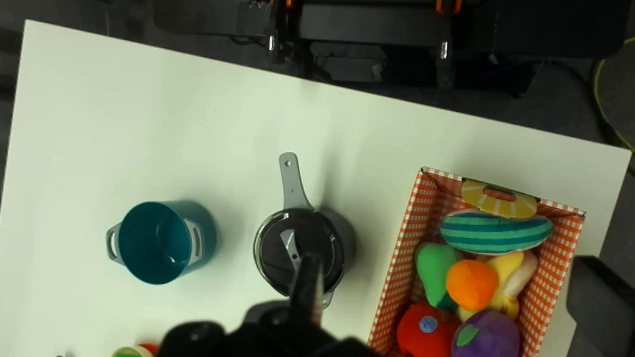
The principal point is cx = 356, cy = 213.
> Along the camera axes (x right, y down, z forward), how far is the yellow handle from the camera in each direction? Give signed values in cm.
(13.0, -1.7, 47.7)
